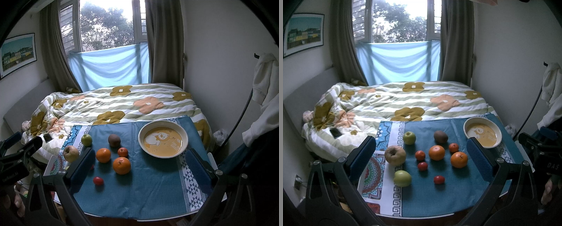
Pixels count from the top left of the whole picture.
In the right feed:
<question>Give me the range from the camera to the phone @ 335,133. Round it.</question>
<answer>25in</answer>
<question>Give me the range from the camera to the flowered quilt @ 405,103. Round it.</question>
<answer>40in</answer>
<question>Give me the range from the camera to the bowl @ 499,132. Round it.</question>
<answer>16in</answer>
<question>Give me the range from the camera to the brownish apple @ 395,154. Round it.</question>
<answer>12in</answer>
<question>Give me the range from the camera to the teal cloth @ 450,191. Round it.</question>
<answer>9in</answer>
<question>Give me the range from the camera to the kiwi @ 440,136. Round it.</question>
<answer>16in</answer>
